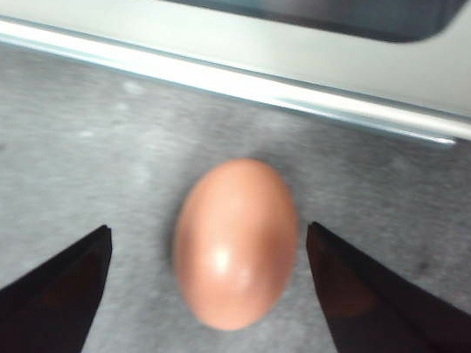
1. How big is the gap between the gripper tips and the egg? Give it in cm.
1 cm
